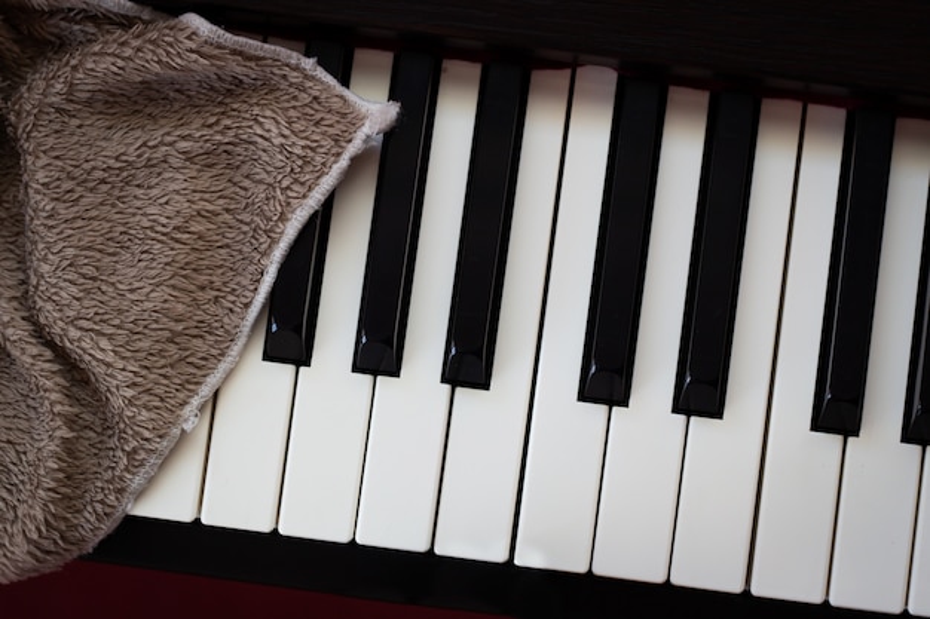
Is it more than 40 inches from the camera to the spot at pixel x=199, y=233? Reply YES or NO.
NO
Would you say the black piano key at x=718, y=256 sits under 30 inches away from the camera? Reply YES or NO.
YES
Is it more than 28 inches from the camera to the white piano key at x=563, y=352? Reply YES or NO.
NO
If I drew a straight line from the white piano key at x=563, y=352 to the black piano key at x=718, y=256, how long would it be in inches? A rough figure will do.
2 inches
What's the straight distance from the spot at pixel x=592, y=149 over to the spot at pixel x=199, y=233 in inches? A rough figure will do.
5 inches
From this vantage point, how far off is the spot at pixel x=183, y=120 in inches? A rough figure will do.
17 inches
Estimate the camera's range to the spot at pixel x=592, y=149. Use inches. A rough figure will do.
18 inches
